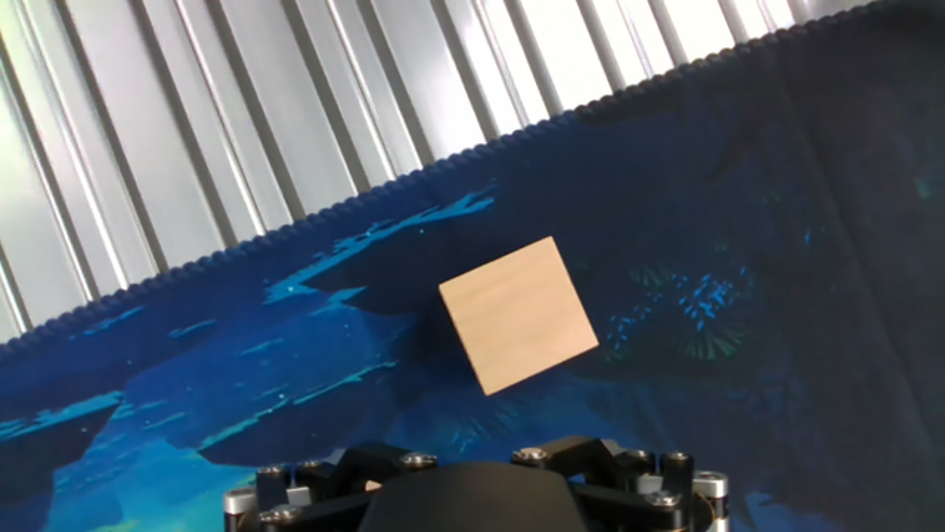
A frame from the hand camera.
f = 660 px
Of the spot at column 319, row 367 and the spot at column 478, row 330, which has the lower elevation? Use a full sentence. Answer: Of the spot at column 319, row 367 and the spot at column 478, row 330, the spot at column 319, row 367 is lower.
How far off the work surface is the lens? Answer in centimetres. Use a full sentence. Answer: The camera is 38.5 centimeters above the work surface.
